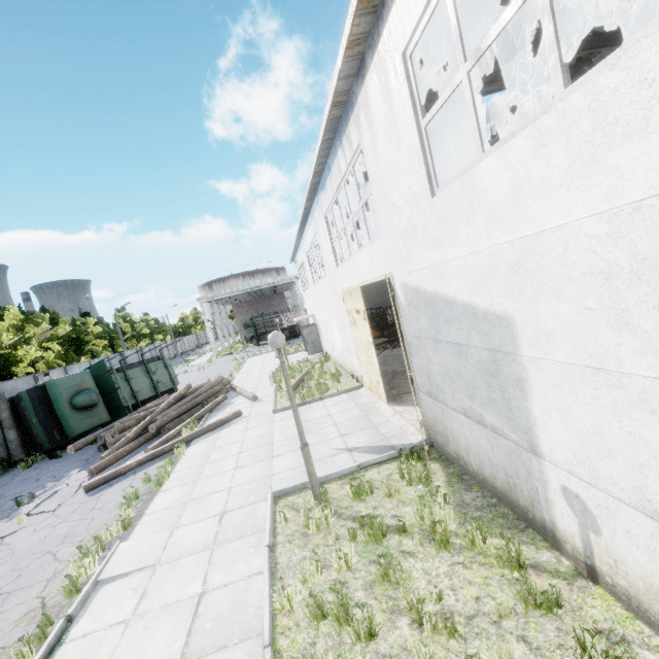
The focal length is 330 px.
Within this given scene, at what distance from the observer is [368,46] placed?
574cm

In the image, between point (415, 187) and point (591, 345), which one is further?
point (415, 187)

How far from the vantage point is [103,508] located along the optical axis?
27.8ft

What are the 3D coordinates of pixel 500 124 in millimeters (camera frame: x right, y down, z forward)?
(6577, -7881, 12641)

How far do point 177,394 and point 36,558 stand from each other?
356 inches

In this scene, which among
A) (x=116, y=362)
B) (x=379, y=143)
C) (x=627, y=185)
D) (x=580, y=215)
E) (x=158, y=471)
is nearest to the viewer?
(x=627, y=185)

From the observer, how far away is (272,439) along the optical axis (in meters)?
10.4

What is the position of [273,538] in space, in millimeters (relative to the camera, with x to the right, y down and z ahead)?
(-977, 3631, 5738)

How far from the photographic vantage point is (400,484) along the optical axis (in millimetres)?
5977

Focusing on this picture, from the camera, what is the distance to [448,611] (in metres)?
3.79

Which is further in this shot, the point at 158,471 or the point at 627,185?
the point at 158,471

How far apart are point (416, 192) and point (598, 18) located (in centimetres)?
731

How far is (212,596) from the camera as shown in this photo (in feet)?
15.8

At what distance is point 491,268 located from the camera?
160 inches

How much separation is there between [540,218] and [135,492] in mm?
10256

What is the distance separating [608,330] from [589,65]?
6880mm

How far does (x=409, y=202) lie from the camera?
18.7 ft

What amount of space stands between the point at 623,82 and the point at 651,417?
2502 millimetres

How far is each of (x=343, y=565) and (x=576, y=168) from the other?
543 cm

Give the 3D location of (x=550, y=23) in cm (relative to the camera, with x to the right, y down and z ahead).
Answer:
(181, -251, 270)

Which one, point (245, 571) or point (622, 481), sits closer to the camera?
point (622, 481)

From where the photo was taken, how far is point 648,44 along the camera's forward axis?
2090mm

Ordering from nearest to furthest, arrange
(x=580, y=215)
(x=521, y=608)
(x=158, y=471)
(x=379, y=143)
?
(x=580, y=215) < (x=521, y=608) < (x=379, y=143) < (x=158, y=471)
